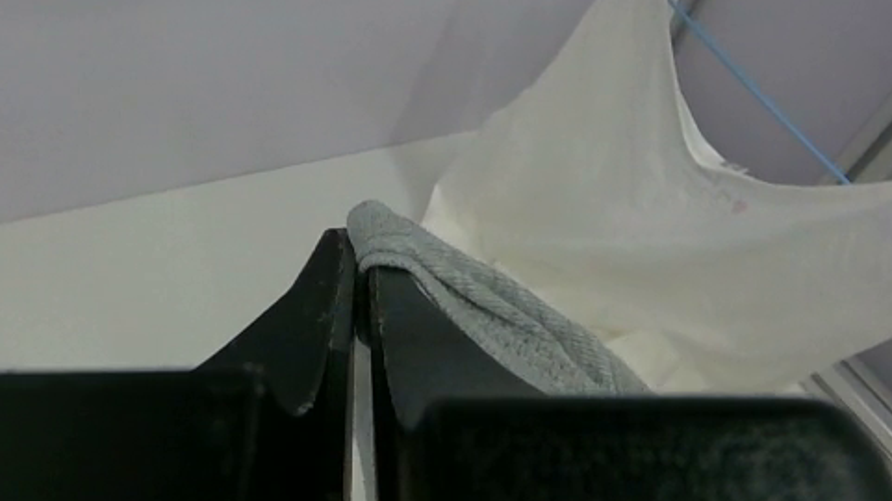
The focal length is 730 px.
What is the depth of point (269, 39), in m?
0.657
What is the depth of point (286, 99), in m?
0.720
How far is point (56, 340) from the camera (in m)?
0.620
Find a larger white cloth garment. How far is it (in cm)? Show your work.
Location: (729, 282)
Edges: (549, 67), (883, 338)
Span in pixels = √((883 - 549)² + (338 - 67)²) = 430 px
Real span ≈ 30.1 cm
Distance from the camera = focal length × real span / span in pixels = 730 × 30.1 / 430 = 51.1 cm
